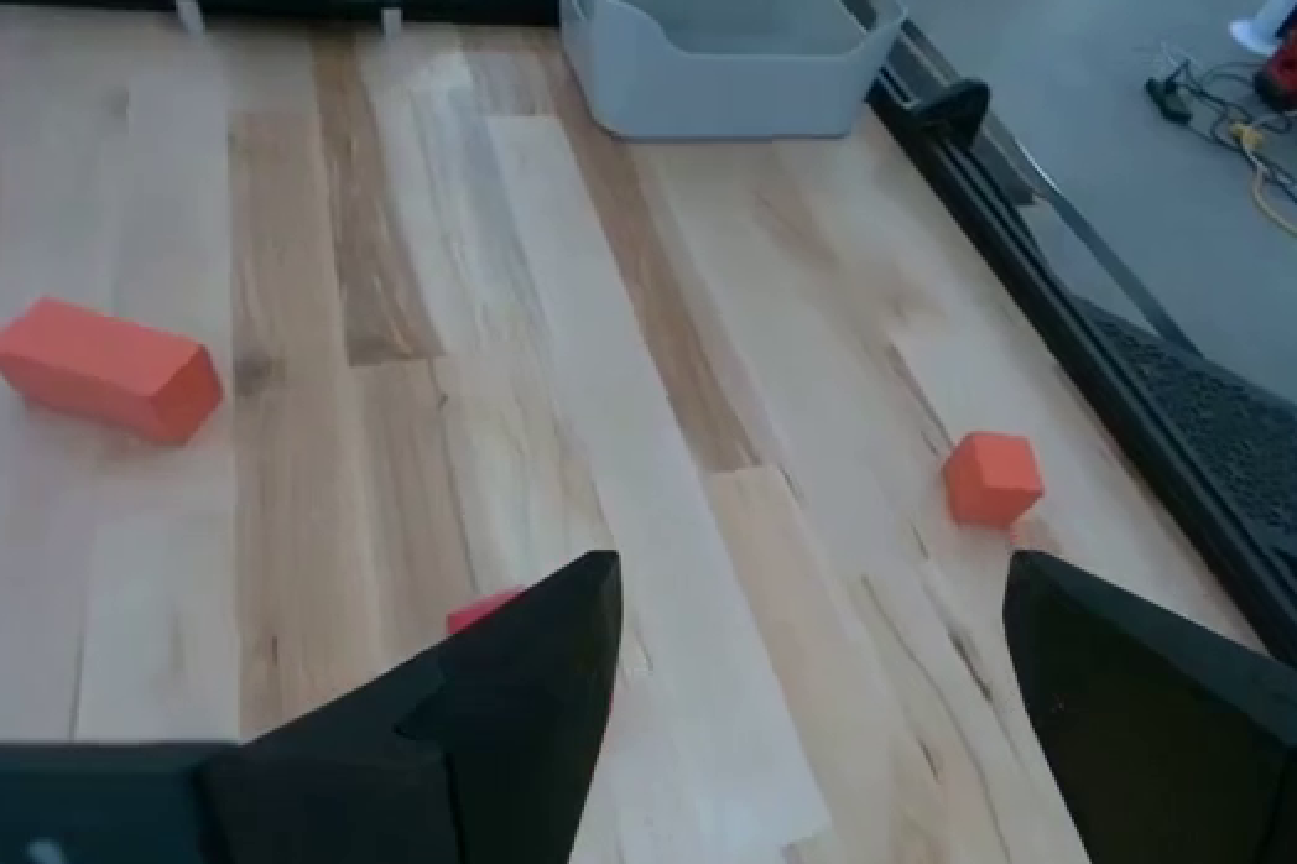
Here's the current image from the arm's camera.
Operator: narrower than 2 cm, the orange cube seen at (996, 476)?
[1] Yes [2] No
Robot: 2
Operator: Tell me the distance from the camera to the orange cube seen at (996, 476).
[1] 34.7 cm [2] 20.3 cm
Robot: 1
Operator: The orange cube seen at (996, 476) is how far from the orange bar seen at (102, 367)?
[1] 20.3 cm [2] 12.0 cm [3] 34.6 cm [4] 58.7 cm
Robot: 3
